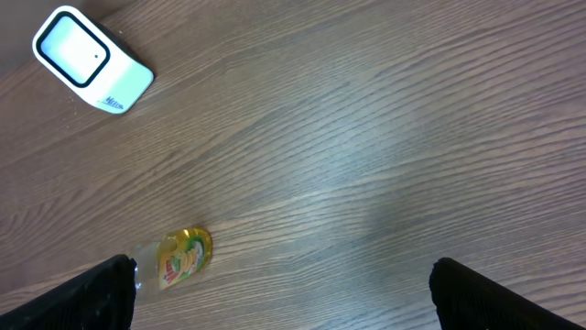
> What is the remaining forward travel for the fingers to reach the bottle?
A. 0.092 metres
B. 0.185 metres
B
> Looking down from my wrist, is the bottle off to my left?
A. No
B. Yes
B
